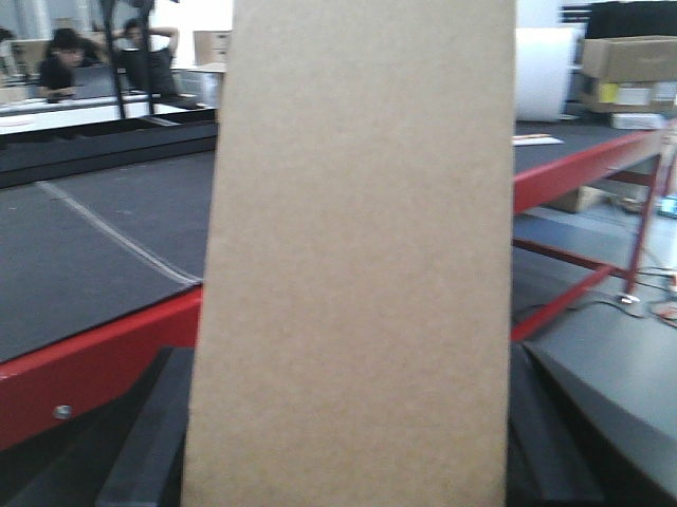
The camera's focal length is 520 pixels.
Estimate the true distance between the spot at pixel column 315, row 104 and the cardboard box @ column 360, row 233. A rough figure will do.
2 centimetres
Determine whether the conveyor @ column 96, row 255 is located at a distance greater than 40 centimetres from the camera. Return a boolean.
True
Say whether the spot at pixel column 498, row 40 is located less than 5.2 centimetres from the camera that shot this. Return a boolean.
False
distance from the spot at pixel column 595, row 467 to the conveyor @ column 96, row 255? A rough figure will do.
91 centimetres
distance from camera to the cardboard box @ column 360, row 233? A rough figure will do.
8 centimetres
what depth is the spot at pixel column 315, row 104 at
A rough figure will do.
9 centimetres
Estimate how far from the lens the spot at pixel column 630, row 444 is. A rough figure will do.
7 centimetres
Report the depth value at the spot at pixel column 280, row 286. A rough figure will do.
8 centimetres
